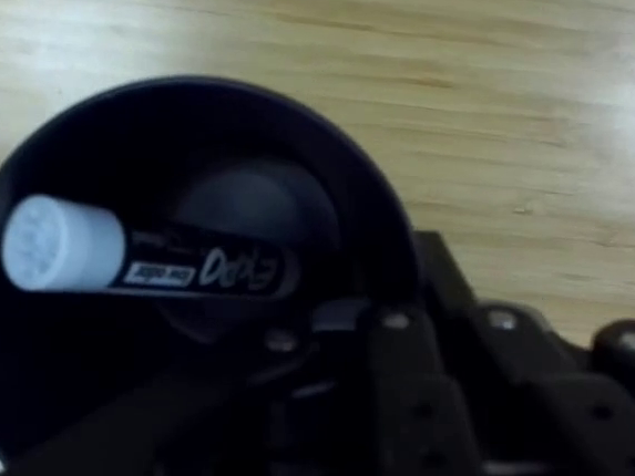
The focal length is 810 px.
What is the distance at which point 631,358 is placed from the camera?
12.1 cm

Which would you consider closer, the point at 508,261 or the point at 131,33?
the point at 131,33

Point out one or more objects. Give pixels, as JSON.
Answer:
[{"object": "white-capped Expo marker", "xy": [64, 244]}, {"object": "cup", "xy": [192, 146]}]

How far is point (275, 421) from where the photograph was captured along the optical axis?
0.393 ft

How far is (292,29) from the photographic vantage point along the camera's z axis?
0.862 ft

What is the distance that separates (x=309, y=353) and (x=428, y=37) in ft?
0.56

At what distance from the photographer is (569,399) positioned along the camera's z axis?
103 mm

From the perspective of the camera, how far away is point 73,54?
0.26 metres

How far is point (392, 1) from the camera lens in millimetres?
265

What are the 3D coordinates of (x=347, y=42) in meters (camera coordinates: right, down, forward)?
(0.010, -0.064, 0.265)

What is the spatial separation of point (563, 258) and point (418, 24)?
9.2 cm

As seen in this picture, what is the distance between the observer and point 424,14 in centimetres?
26.6

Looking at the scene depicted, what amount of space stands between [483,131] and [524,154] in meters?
0.02

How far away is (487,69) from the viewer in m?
0.27

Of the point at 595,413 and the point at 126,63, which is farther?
the point at 126,63

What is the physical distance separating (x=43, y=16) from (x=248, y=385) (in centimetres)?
18.9

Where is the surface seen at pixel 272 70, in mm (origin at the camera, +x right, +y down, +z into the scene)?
(-15, -55, 264)

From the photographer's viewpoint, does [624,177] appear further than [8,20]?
Yes
